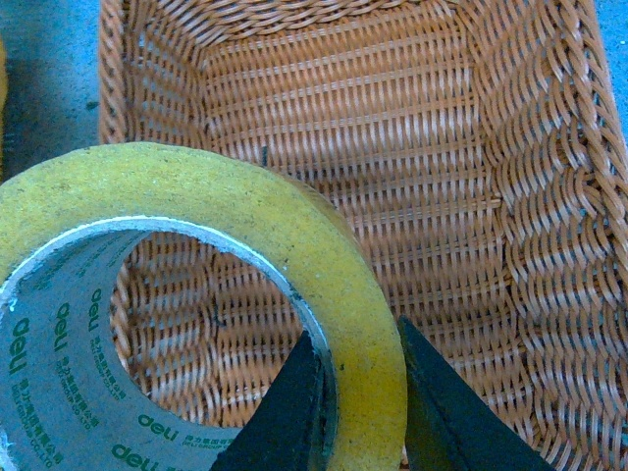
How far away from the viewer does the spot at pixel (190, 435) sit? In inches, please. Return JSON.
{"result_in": 4.8}

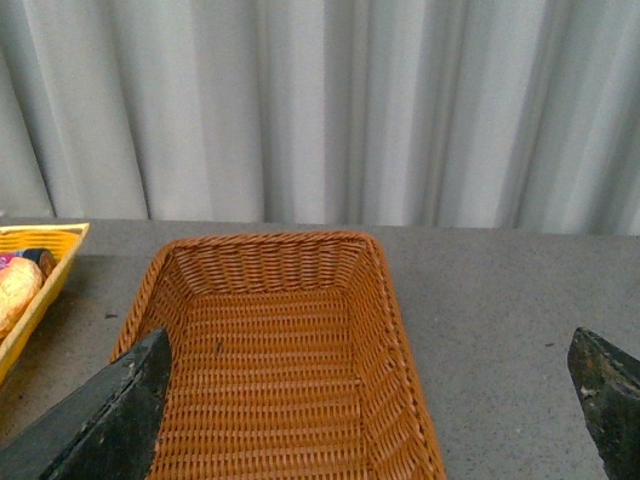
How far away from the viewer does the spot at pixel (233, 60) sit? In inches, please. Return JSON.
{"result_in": 23.6}

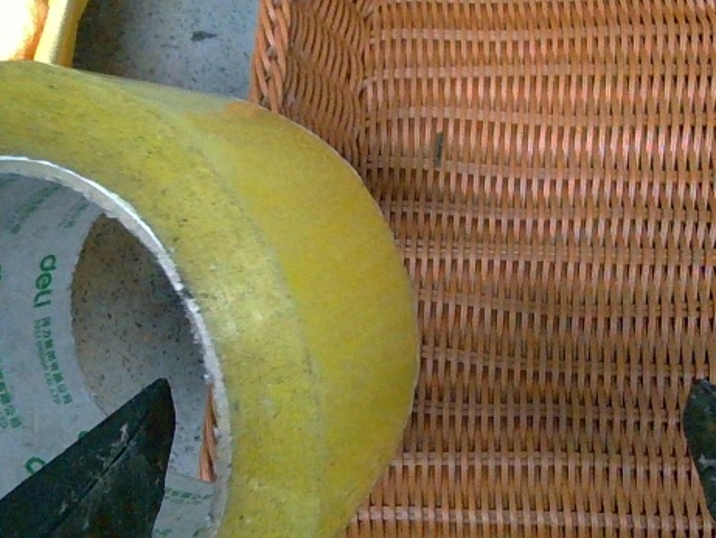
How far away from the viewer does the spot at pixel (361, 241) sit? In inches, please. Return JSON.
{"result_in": 4.8}

